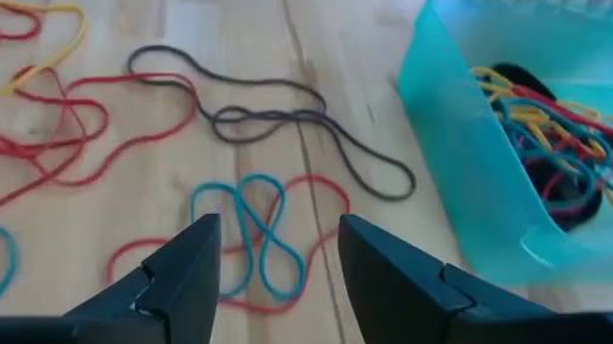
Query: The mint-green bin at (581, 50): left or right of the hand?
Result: right
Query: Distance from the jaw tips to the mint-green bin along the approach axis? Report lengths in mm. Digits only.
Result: 235
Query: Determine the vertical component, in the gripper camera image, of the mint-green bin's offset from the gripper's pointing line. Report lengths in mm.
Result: 32 up
